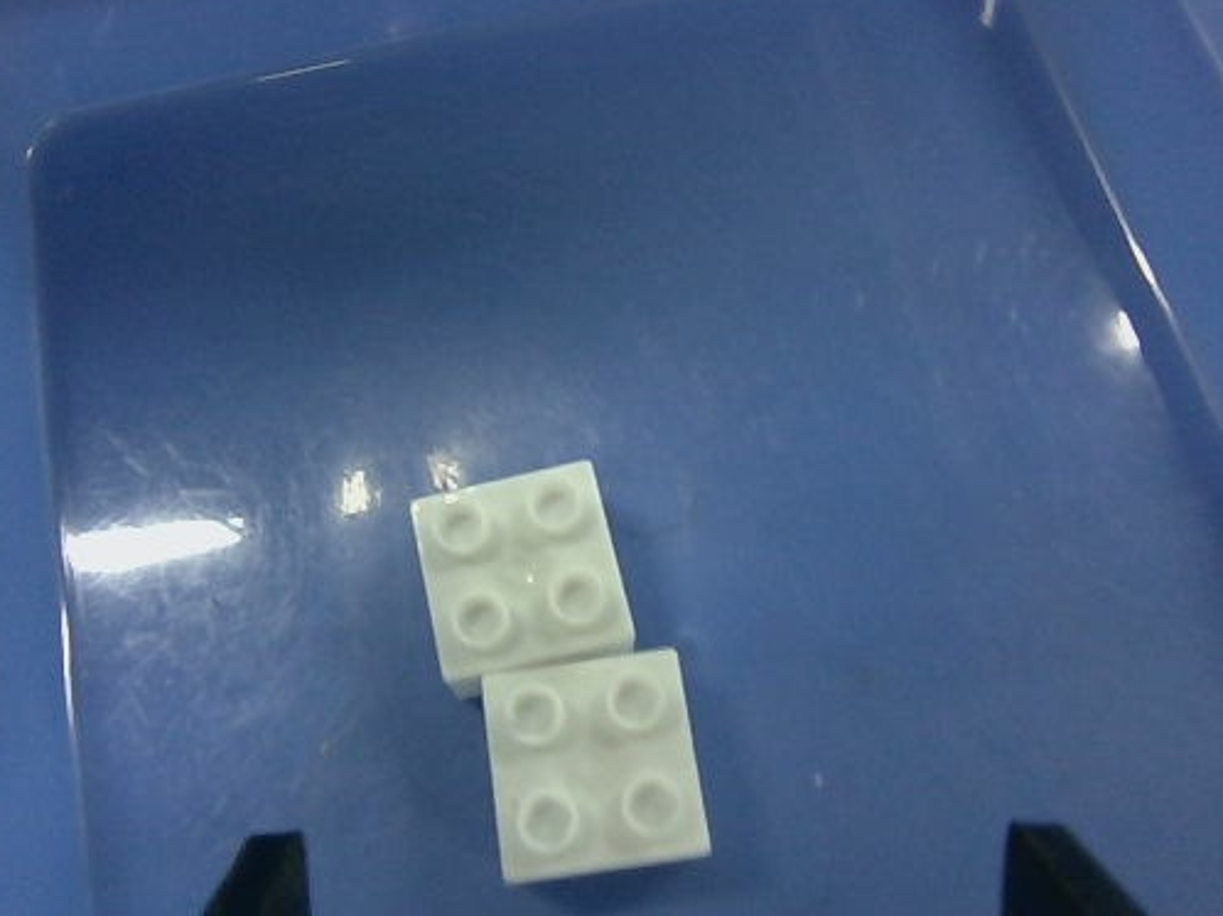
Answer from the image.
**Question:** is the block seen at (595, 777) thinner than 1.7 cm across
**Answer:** No.

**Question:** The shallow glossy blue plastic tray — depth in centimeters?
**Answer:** 23.4 cm.

